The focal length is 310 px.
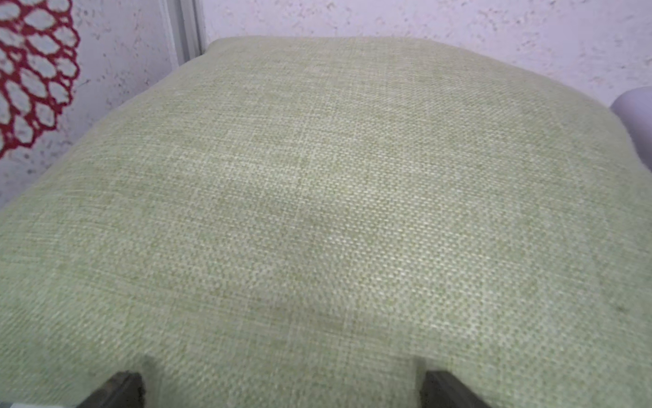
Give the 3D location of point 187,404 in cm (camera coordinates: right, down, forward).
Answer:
(-4.3, 5.8, 9.1)

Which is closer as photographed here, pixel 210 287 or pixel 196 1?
pixel 210 287

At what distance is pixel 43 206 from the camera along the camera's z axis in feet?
0.392

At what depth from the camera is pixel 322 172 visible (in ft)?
0.441

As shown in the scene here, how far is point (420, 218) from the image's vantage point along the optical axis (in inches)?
4.92

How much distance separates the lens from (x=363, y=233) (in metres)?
0.119

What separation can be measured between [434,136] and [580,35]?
0.312 m

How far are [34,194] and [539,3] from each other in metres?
0.444

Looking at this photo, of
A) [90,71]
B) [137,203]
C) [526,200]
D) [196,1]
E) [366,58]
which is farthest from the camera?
[196,1]

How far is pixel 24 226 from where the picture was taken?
0.376ft

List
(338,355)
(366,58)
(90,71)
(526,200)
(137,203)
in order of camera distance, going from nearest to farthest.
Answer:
(338,355) → (137,203) → (526,200) → (366,58) → (90,71)

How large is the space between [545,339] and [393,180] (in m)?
0.071

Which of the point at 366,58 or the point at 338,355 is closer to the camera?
the point at 338,355

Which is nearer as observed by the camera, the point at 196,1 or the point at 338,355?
the point at 338,355

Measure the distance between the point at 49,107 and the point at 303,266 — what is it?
0.263 meters

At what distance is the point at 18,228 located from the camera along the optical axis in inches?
4.50

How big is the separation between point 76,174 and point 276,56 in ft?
0.484

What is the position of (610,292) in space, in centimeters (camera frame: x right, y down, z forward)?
(9.7, 2.9, 11.8)

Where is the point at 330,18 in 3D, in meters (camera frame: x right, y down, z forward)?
(0.003, -0.202, 0.369)

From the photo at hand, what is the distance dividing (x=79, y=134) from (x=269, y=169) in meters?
0.239

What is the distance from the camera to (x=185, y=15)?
36.6 cm

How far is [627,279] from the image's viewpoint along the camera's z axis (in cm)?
12.3

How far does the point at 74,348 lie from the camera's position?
0.311ft
